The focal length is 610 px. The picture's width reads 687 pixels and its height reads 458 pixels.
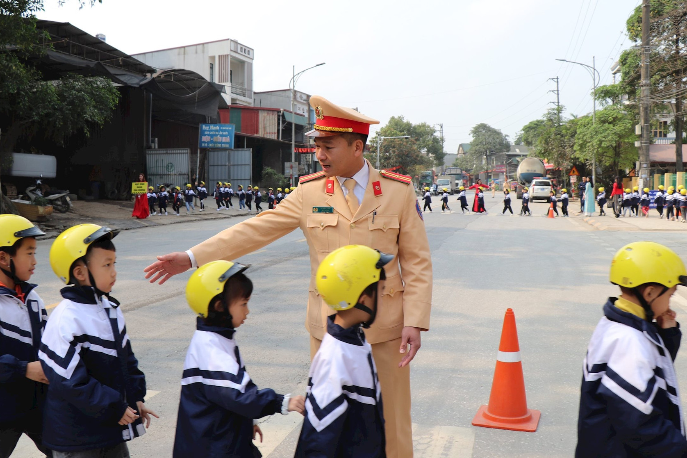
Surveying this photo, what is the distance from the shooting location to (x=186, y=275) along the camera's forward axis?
32.3ft

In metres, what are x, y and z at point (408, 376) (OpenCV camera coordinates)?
(0.31, 0.70, 2.95)

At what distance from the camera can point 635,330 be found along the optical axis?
2143 mm

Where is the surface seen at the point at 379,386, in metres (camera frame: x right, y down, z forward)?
(0.14, 0.61, 2.41)

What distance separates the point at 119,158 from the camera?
3024 cm

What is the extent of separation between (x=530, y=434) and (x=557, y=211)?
30.8 m

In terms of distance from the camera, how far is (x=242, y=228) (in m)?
3.10

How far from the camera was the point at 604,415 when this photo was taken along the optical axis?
86.6 inches

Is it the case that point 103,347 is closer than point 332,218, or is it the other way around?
point 103,347

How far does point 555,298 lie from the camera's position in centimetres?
839

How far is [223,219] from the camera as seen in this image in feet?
88.3

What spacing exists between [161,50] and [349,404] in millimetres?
45512

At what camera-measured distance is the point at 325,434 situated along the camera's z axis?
214 cm

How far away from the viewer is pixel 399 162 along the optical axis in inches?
3065

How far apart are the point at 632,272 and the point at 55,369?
7.18ft

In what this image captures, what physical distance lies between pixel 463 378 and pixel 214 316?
3.27 metres

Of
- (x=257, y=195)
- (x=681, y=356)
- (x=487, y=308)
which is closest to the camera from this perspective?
(x=681, y=356)

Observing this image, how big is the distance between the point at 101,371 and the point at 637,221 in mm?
24854

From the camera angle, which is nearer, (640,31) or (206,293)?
(206,293)

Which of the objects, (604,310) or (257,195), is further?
(257,195)

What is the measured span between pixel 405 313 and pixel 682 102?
41800 millimetres

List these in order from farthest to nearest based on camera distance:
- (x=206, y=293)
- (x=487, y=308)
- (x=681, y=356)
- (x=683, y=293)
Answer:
1. (x=683, y=293)
2. (x=487, y=308)
3. (x=681, y=356)
4. (x=206, y=293)

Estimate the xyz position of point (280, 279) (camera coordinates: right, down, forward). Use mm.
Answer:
(-975, 790, 9533)
